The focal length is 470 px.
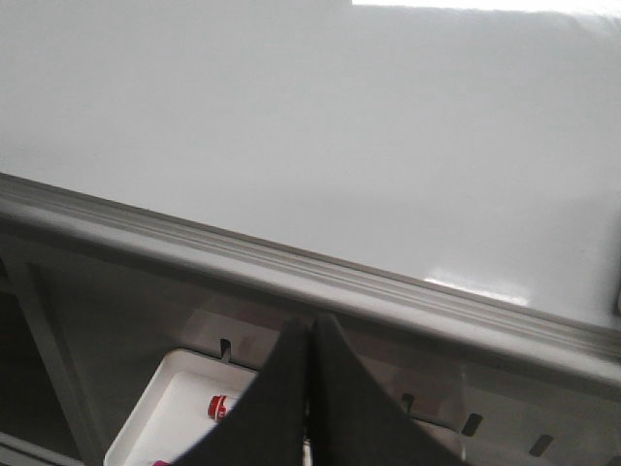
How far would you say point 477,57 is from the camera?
0.204 m

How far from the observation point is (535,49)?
20.2 centimetres

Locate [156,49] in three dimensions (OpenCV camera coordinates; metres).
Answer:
(-0.074, -0.081, 0.223)

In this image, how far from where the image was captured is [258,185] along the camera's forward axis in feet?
0.690

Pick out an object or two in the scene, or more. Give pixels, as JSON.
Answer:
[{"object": "white tray", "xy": [160, 418]}]

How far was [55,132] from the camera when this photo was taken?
225 mm

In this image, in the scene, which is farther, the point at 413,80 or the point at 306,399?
the point at 413,80

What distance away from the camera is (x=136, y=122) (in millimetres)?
221

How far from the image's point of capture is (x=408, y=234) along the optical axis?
0.201m

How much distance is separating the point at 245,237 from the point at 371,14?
11.4 cm

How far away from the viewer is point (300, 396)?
0.079m

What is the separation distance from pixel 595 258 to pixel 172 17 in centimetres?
21.3

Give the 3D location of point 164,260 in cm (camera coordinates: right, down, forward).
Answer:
(-6.6, 1.7, 21.0)

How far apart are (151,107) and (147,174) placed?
3.2cm

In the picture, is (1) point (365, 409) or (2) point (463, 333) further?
(2) point (463, 333)

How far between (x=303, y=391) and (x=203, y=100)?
0.168 m

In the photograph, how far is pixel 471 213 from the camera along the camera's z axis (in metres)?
0.199

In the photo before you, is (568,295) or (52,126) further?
(52,126)
